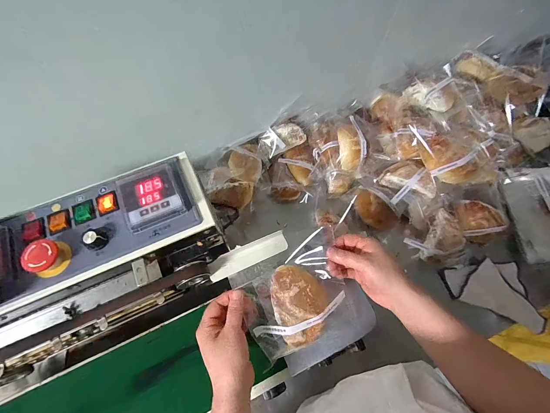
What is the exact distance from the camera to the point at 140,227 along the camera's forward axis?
354mm

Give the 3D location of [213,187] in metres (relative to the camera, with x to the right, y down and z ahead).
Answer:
(-0.130, -0.040, 0.572)

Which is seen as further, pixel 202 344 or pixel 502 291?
pixel 502 291

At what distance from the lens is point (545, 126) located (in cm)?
64.3

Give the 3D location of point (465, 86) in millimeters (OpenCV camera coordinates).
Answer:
(452, -285, 643)

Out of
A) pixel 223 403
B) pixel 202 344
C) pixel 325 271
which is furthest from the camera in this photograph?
pixel 325 271

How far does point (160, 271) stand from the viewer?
375 mm

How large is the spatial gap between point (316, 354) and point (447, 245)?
363 millimetres

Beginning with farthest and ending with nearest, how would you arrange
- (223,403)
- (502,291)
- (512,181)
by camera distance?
(512,181), (502,291), (223,403)

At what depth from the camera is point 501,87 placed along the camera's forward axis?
2.122ft

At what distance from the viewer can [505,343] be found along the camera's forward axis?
2.955ft

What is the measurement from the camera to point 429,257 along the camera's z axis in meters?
0.589

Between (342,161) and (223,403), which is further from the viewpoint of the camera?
(342,161)

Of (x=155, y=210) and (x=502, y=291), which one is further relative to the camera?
(x=502, y=291)

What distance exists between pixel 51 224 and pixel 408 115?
728 mm

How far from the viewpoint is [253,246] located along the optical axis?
17.25 inches

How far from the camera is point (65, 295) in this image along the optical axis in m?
0.353

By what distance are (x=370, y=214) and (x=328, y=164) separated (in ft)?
0.500

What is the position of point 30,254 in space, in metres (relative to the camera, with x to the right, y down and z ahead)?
(-0.291, 0.057, 0.322)

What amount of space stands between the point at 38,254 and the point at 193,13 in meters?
0.679

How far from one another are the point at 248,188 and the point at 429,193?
1.222 feet

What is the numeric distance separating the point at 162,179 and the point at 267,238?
0.182m

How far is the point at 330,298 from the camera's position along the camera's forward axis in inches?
15.07
